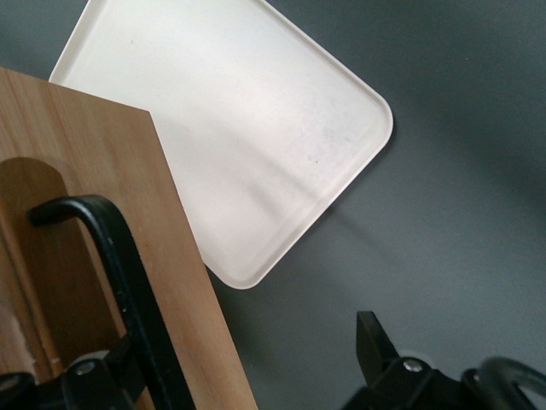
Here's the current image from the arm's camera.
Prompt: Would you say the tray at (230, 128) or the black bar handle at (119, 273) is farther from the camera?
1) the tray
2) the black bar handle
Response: 1

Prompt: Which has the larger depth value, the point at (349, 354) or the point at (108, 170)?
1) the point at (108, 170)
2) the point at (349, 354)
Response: 2

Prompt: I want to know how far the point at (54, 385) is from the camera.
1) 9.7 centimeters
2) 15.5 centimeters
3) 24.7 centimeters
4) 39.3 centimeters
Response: 1

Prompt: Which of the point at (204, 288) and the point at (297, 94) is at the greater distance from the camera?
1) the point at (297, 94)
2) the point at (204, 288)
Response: 1

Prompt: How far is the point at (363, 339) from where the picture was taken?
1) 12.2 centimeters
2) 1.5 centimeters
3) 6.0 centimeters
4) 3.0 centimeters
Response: 1

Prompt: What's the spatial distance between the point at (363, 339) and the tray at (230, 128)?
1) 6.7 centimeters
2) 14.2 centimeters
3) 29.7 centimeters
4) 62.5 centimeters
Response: 3

